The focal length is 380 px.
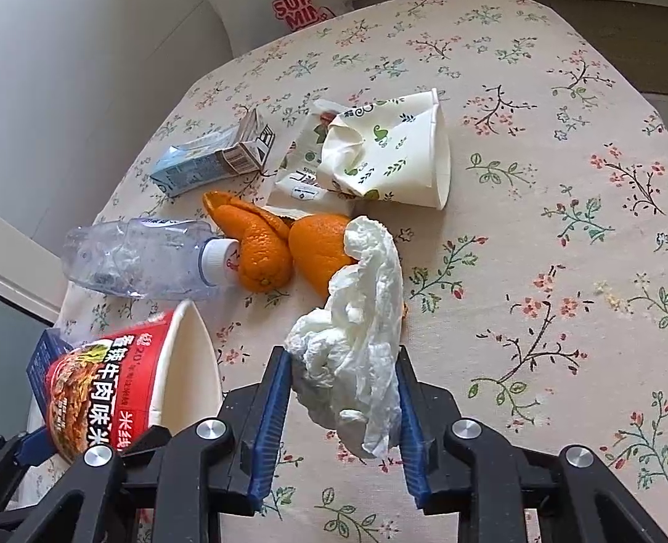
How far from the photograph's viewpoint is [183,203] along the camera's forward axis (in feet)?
1.11

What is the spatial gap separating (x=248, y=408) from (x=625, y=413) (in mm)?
164

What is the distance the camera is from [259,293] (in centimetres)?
25.0

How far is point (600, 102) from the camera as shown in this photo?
0.666 ft

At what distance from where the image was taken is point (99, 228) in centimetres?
27.0

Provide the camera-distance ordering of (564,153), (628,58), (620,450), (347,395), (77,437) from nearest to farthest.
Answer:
(347,395) < (620,450) < (77,437) < (564,153) < (628,58)

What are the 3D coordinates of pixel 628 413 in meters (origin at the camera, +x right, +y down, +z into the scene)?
(0.136, 0.067, 0.128)

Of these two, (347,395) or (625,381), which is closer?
(347,395)

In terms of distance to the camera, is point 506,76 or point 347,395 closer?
point 347,395

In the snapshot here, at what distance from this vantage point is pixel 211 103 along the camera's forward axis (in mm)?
423

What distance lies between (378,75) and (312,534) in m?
0.34

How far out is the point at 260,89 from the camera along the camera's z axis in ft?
1.25

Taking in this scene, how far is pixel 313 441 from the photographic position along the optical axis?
0.19 meters

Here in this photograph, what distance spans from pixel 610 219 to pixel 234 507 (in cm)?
21.8

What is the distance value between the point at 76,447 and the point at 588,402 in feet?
0.86

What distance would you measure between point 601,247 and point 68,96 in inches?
28.06

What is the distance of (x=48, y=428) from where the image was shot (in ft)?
0.54

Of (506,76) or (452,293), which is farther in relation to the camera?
(506,76)

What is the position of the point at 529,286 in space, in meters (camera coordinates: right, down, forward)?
(0.100, 0.008, 0.178)

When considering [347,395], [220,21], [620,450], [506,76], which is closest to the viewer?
[347,395]

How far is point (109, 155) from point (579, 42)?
0.69 m

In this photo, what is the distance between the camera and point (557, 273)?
0.569 ft

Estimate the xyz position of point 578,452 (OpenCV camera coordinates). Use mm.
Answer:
(53, 40, 63)
